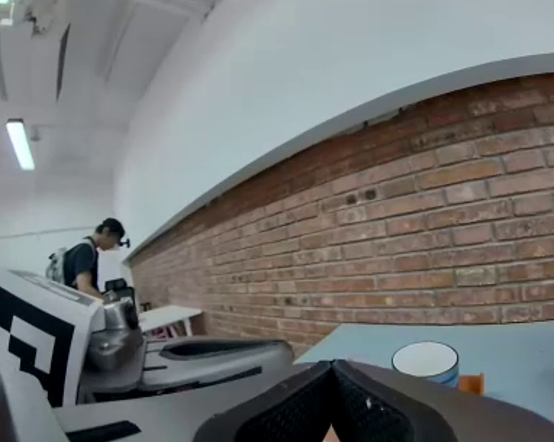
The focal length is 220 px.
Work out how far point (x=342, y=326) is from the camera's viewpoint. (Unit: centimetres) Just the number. 68.9
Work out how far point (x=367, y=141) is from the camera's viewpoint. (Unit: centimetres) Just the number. 65.9
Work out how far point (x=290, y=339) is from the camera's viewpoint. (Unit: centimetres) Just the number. 91.5
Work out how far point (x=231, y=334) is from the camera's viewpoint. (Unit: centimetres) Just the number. 128.5
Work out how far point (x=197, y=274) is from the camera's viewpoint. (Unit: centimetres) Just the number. 155.4
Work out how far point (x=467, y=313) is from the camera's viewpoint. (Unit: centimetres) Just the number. 42.2
